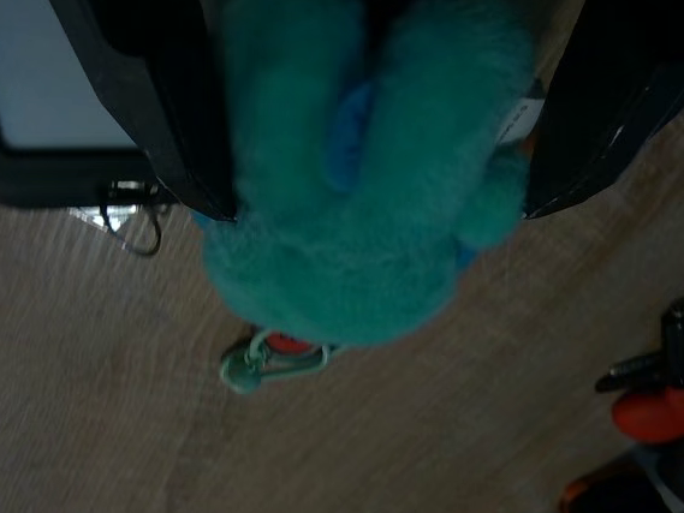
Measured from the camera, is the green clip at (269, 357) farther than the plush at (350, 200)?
Yes.
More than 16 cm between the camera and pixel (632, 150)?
No.
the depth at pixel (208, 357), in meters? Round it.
0.18 m.
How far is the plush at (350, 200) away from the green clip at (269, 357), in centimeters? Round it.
11 cm.
